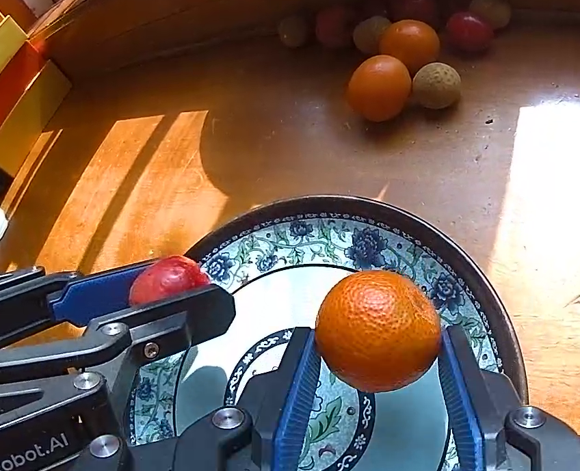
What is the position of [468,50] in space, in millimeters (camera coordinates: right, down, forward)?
(102, -111, 216)

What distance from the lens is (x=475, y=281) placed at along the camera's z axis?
0.136 meters

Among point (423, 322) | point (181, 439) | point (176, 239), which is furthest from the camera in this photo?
point (176, 239)

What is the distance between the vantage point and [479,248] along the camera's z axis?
161mm

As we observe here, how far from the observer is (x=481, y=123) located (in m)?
0.189

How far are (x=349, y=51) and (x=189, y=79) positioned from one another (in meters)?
0.149

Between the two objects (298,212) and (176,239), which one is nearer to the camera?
(298,212)

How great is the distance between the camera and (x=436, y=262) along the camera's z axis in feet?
0.497

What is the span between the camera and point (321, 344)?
4.50 inches

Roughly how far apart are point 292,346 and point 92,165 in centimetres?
31.3

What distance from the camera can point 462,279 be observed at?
142 mm

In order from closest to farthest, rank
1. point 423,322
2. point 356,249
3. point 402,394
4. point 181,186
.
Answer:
point 423,322 < point 402,394 < point 356,249 < point 181,186

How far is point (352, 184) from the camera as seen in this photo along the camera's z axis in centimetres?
20.6

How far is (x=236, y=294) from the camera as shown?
0.648 ft

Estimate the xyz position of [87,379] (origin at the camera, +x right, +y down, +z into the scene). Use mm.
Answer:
(-51, 34, 91)

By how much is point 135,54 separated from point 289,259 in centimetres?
34.6

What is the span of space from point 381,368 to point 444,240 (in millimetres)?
64

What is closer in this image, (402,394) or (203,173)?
(402,394)

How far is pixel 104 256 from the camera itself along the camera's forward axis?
275 mm

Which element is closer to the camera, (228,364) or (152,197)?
(228,364)

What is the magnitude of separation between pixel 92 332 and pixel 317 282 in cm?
9.9

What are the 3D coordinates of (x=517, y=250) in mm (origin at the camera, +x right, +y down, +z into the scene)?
(91, 6, 152)

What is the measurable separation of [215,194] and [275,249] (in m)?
0.072
